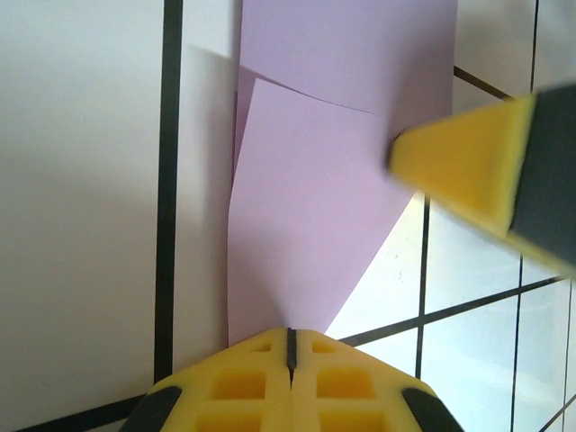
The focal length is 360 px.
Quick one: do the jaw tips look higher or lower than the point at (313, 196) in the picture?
Lower
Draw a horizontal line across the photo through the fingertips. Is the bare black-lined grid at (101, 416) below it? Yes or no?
Yes
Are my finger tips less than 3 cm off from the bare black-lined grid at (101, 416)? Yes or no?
No
